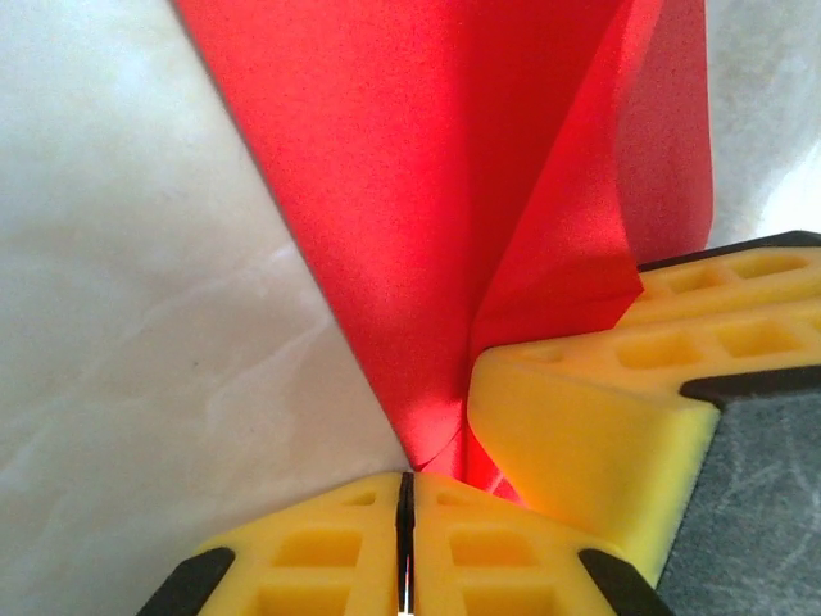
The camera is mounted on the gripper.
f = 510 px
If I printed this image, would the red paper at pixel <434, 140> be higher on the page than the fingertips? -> Yes.
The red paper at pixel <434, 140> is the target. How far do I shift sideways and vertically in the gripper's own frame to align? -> Shift 0.004m right and 0.062m up.
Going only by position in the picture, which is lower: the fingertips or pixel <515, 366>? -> In the picture, the fingertips appear lower than pixel <515, 366>.
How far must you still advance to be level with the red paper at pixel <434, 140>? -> Still 0.008m.
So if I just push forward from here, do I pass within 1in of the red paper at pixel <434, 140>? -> No
